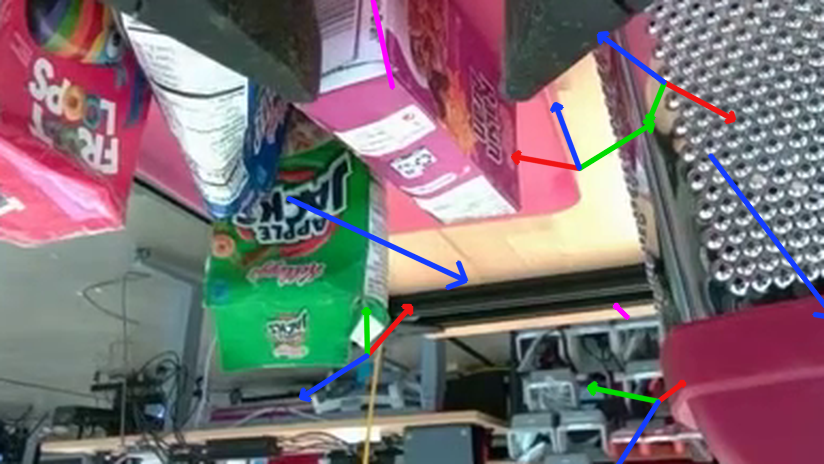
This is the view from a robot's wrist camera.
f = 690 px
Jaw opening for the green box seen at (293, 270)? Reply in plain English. The span of the green box seen at (293, 270) from edge to edge is 8.4 cm.
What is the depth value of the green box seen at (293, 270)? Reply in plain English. Looking through the camera, the green box seen at (293, 270) is about 31.7 cm away.
